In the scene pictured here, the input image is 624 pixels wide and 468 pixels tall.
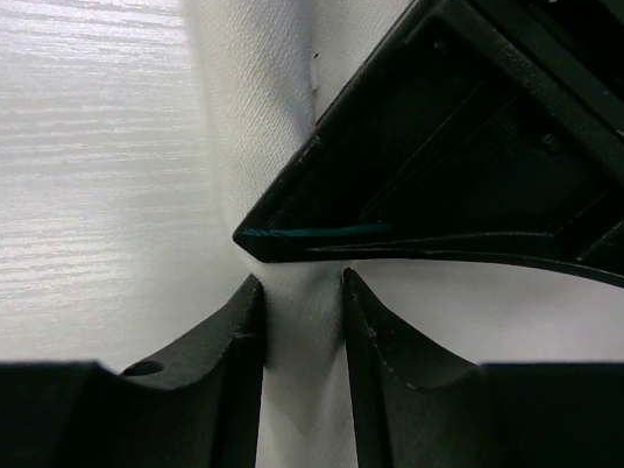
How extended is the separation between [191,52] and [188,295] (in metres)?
0.08

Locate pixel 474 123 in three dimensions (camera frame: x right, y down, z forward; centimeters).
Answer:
(3.4, -2.3, 9.4)

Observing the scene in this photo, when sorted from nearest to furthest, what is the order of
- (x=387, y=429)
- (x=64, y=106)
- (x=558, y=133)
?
(x=387, y=429) < (x=558, y=133) < (x=64, y=106)

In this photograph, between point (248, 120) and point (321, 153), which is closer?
point (321, 153)

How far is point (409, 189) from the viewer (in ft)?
0.35

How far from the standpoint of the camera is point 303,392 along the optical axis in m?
0.16

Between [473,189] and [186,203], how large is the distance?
8.7cm

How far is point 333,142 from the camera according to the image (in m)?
0.11

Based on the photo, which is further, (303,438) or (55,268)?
(303,438)

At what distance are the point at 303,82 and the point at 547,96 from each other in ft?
0.27

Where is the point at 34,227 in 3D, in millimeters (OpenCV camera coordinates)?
(-83, -2, 134)

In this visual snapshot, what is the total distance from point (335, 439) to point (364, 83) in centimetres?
12.9

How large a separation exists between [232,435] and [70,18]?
0.12 metres

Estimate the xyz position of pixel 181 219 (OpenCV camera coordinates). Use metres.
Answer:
(-0.042, -0.005, 0.145)

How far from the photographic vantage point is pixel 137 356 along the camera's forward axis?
0.15 m

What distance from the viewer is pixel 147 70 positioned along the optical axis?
5.33 inches

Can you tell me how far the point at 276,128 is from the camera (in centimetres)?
14.3

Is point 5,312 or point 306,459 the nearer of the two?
point 5,312

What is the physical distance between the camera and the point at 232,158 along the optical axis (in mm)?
144

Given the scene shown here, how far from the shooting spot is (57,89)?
13.0cm

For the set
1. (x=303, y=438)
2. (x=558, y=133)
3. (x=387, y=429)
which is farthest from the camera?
(x=303, y=438)

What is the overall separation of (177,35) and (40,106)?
1.77 inches

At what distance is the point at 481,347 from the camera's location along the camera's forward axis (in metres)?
0.18
